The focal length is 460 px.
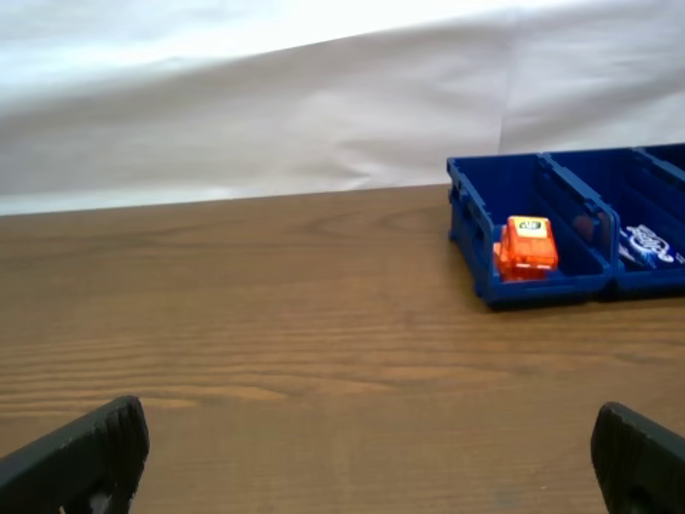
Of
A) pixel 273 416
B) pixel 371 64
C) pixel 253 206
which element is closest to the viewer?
pixel 273 416

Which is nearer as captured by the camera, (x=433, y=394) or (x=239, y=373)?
(x=433, y=394)

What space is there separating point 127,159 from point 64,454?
599mm

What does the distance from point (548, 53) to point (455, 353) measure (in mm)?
398

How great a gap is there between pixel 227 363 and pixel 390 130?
1.183ft

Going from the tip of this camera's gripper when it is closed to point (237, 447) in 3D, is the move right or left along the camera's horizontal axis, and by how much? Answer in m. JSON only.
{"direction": "left", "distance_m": 0.070}

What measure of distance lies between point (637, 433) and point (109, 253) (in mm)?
549

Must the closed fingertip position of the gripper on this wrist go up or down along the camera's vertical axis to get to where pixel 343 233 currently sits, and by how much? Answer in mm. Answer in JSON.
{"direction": "up", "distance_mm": 63}

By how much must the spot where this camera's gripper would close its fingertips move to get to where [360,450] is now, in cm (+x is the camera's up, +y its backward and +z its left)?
(-8.3, -18.8, -0.7)

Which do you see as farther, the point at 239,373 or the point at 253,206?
the point at 253,206

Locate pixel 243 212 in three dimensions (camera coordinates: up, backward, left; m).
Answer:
(0.057, -0.595, 0.126)

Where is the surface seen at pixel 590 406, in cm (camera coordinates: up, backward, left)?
(-9.8, -29.6, -16.3)

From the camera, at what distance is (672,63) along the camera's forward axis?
0.55 metres

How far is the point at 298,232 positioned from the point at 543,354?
0.980 feet

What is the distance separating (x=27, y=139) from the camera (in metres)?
0.59

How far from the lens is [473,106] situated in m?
0.57

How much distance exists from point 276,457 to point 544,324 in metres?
0.23

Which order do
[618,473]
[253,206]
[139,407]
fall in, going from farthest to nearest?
[253,206]
[139,407]
[618,473]

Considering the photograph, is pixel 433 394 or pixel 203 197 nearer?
pixel 433 394

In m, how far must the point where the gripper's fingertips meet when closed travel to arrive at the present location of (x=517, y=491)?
0.20

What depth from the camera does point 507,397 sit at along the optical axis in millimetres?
308

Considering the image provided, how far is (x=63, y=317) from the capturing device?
1.411 feet

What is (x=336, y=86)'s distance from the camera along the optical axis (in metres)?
0.56

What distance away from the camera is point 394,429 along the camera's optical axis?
0.30 metres

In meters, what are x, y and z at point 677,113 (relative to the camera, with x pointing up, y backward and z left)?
(0.186, -0.580, -0.435)

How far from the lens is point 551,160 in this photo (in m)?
0.45

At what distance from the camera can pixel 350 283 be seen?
1.448ft
